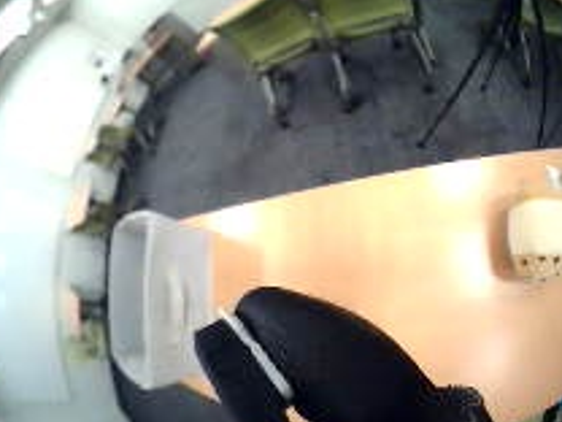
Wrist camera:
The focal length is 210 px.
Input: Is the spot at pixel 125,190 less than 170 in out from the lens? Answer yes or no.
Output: yes
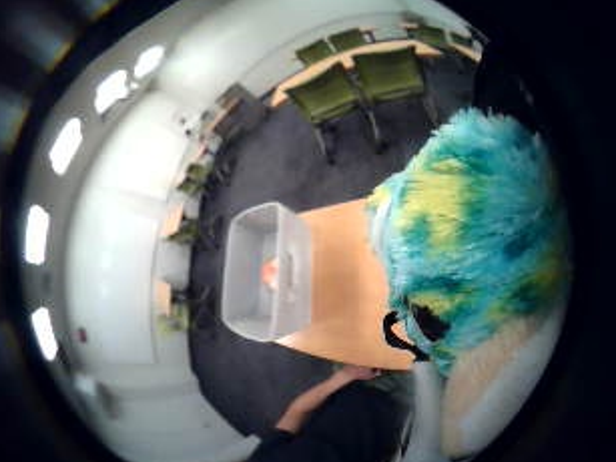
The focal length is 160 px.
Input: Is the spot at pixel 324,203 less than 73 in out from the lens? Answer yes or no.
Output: yes
